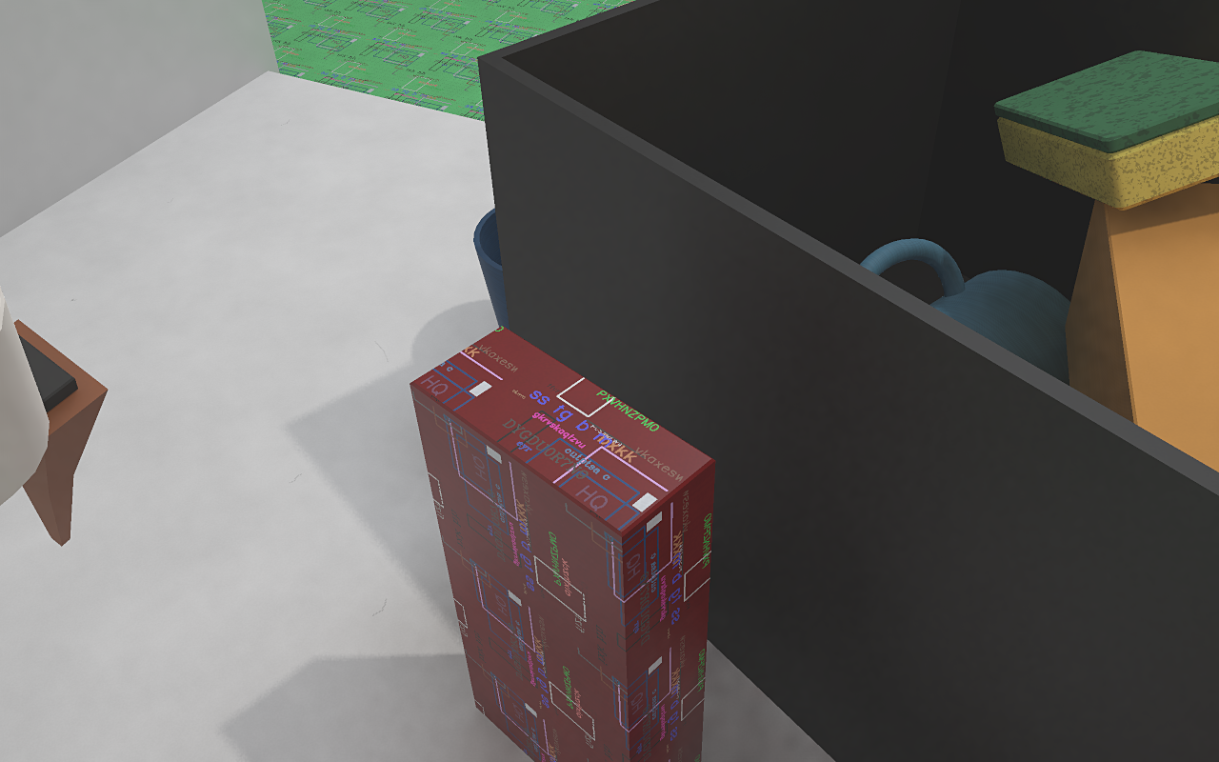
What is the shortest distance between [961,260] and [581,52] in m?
0.321

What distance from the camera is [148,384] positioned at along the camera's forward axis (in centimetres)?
61.0

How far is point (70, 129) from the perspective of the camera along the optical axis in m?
0.751

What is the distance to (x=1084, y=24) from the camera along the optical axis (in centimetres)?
52.6

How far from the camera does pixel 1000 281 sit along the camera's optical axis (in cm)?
51.3

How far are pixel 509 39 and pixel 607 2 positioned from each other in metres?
0.287

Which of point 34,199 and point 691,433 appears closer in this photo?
point 691,433

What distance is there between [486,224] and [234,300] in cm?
19.8

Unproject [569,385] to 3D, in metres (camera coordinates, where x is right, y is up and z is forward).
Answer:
(-0.012, -0.001, 0.326)

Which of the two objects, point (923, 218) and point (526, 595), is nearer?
point (526, 595)

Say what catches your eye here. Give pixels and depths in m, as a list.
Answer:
- box (570, 555): 0.310 m

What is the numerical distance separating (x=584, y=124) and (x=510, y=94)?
0.045 metres

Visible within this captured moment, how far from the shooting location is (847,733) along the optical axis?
0.410 m

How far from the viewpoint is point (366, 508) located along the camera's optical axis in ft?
1.755

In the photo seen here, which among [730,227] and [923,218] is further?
[923,218]

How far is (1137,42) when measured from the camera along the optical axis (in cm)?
50.9

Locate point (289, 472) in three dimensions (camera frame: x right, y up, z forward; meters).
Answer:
(-0.163, -0.047, 0.554)

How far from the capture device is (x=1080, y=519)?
0.882 ft
